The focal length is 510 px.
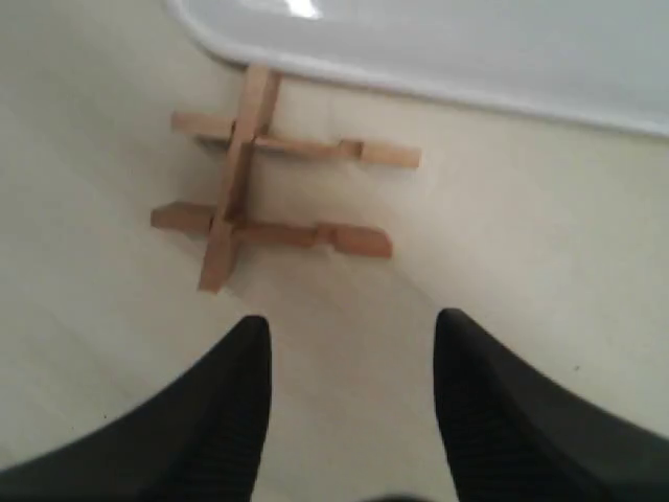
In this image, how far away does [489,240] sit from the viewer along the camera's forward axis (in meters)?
0.187

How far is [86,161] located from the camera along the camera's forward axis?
0.180 m

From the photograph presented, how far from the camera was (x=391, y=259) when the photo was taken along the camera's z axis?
0.187 meters

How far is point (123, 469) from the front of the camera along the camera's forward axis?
0.058 m

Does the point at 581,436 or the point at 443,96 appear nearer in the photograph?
the point at 581,436

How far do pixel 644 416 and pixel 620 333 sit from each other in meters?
0.036

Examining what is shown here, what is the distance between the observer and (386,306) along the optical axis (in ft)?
0.624

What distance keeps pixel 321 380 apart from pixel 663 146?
14.8 cm

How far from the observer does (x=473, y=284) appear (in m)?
0.189

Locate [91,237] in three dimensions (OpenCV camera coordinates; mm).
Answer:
(-86, 3, 184)

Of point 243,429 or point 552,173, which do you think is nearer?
point 243,429

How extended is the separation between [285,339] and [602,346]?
0.118m

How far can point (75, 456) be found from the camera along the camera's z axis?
0.062 meters

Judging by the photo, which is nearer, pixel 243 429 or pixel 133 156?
pixel 243 429

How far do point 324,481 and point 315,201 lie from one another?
0.109 meters

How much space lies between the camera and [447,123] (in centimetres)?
18.0

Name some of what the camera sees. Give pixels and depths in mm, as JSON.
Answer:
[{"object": "wooden lattice puzzle", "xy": [232, 176], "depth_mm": 161}]

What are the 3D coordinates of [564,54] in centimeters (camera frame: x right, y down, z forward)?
(7.8, -5.9, 17.5)
